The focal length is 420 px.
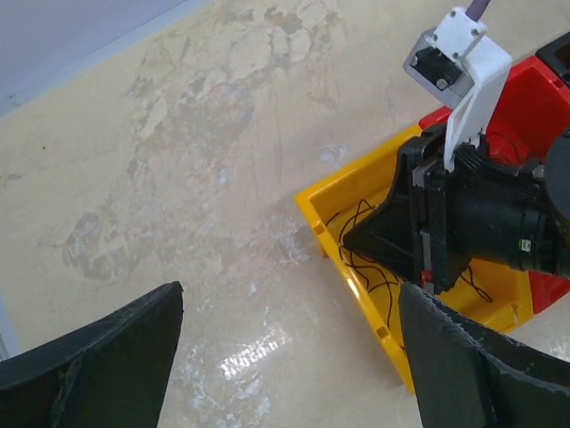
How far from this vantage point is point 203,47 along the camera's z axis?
0.480 metres

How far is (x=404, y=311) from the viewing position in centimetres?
13.7

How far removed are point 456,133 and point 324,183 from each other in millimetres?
123

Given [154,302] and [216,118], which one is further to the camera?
[216,118]

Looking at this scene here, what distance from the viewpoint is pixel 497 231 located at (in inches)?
8.68

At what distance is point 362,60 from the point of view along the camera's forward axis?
1.474 feet

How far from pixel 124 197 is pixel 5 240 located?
0.129 metres

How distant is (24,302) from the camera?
1.360ft

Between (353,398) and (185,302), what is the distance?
0.175 meters

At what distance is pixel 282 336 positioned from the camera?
0.372 metres

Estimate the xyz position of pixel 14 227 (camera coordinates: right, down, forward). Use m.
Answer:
(-0.278, 0.014, 0.441)

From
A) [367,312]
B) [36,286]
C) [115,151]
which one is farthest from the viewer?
[115,151]

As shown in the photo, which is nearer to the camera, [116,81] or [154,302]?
[154,302]

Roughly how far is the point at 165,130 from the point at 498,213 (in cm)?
34.9

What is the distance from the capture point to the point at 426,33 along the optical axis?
212 mm

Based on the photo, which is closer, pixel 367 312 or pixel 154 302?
pixel 154 302

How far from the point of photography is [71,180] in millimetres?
449

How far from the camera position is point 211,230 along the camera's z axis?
412 millimetres

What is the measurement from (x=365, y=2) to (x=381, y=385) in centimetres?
40.9

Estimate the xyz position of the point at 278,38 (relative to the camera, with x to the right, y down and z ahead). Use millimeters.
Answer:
(-7, -196, 471)

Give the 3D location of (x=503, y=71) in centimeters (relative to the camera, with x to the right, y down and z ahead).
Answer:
(11.6, -7.6, 21.4)

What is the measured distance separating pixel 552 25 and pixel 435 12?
0.413 ft

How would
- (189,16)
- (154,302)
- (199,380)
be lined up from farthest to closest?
(189,16) → (199,380) → (154,302)
